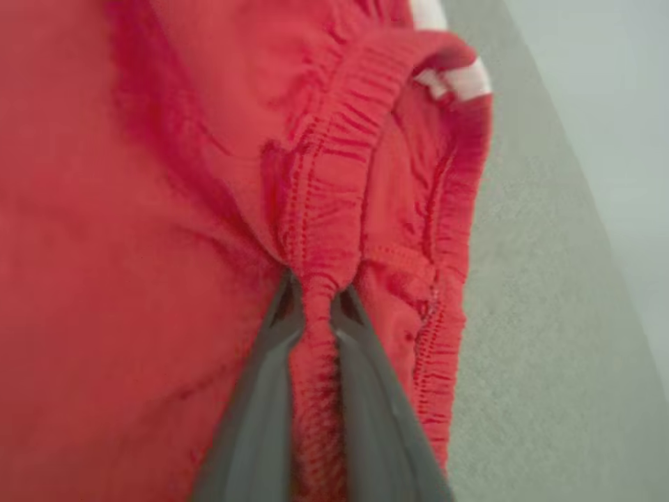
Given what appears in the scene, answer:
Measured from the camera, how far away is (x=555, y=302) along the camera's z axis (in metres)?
0.20

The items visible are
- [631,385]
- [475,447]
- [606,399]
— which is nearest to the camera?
[475,447]

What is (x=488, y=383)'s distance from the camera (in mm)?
164

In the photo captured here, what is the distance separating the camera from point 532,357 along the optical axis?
186 mm

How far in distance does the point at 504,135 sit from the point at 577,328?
0.13 metres

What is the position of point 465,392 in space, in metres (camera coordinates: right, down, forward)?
(0.059, 0.064, 0.154)

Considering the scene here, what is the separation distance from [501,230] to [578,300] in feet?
0.30

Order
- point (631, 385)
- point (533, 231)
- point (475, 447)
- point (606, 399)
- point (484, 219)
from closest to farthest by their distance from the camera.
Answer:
point (475, 447) < point (484, 219) < point (533, 231) < point (606, 399) < point (631, 385)

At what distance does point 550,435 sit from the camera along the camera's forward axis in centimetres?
18.8

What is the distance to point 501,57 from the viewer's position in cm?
21.3

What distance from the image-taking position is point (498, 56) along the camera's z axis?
0.21 m

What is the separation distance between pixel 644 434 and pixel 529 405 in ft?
0.66

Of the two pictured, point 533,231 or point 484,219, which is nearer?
point 484,219

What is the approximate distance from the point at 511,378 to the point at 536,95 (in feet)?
0.60

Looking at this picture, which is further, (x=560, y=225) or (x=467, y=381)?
(x=560, y=225)

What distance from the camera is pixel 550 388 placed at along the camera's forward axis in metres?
0.19

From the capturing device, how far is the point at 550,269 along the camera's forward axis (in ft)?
0.68

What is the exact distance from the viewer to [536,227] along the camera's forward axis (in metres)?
0.20

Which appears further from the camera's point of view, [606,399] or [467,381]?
[606,399]

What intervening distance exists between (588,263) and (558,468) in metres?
0.13

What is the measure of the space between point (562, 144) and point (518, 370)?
0.16 metres

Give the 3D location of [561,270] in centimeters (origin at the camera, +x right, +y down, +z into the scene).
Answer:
(13.8, 1.2, 21.4)

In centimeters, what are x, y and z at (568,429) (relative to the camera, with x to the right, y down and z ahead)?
(13.7, 10.5, 20.0)
